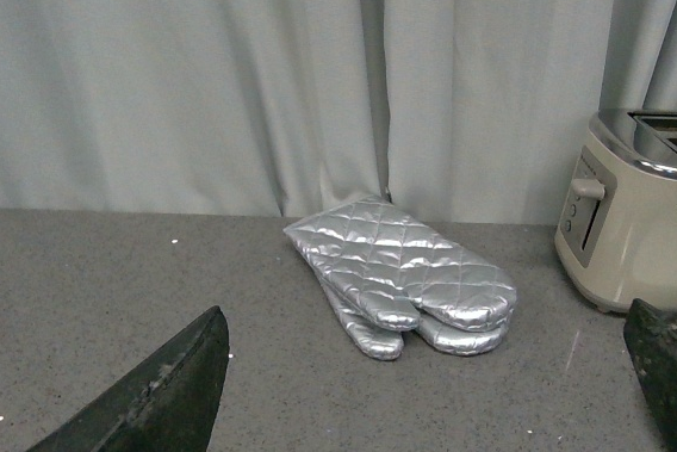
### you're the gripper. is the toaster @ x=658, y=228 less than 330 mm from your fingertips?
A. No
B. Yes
A

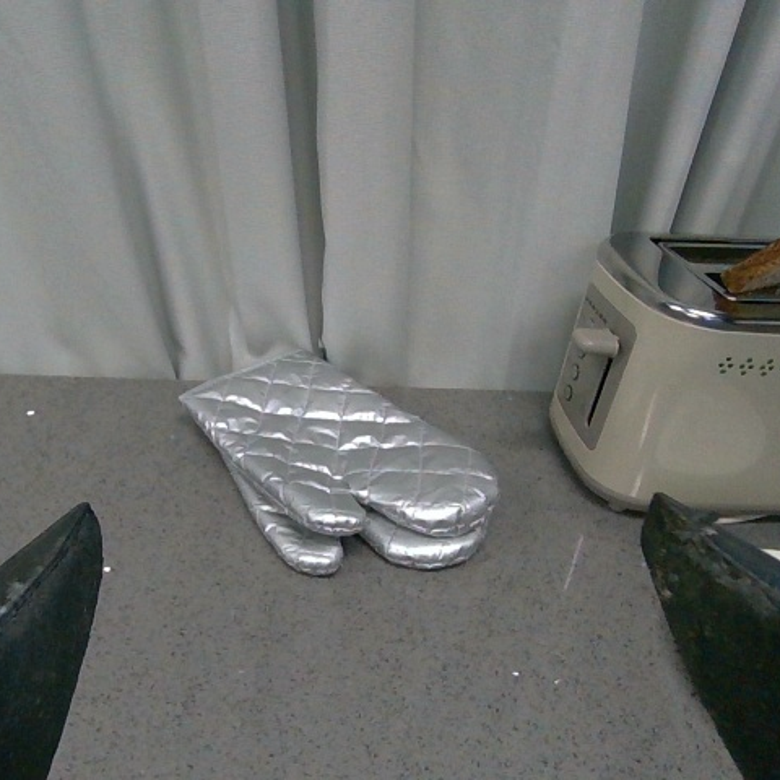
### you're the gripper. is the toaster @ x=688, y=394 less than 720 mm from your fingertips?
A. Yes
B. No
A

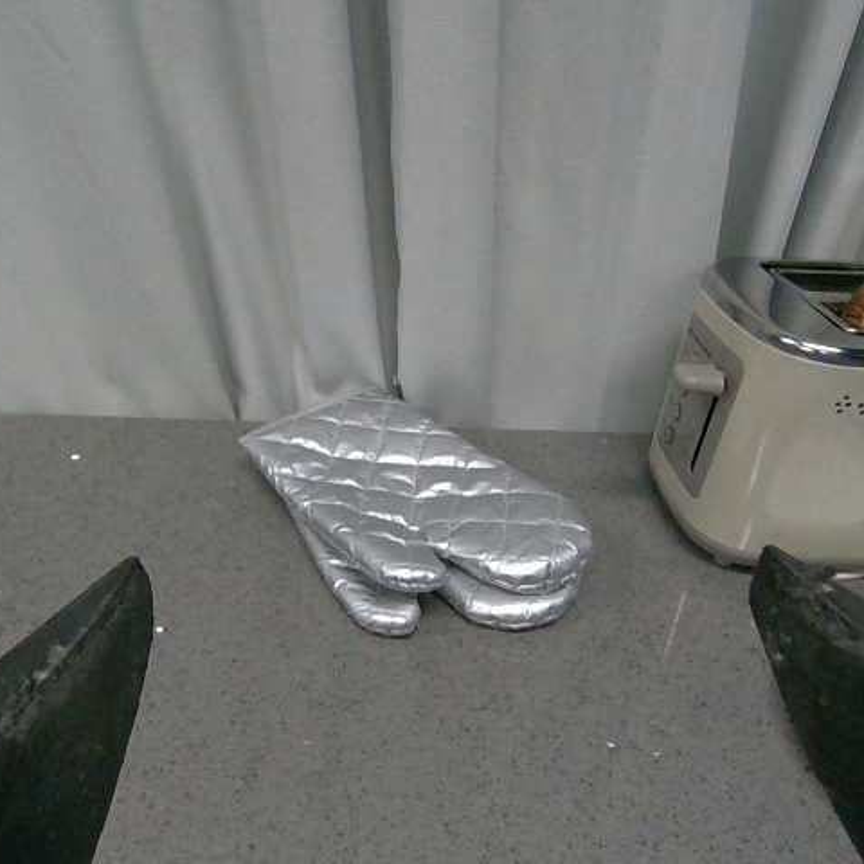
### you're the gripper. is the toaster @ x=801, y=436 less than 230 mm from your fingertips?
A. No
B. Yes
A

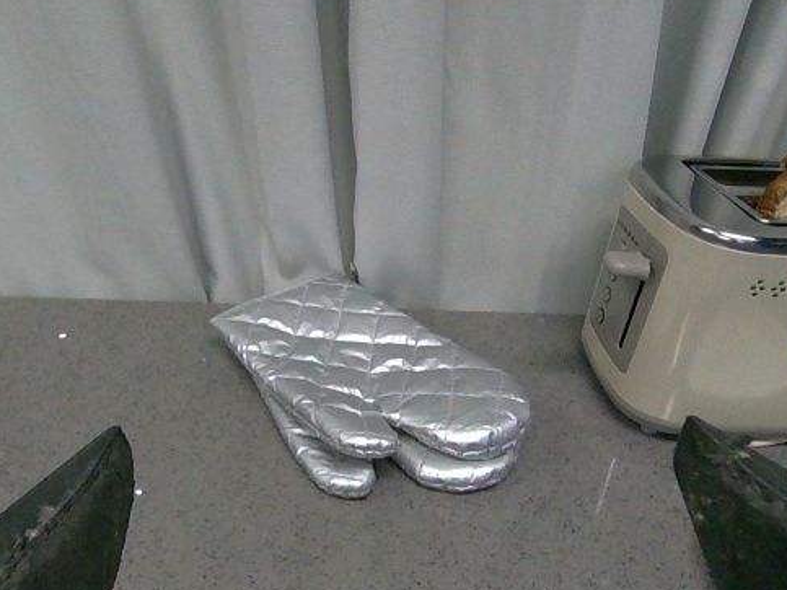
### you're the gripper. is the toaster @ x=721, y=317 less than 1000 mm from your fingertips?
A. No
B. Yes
B

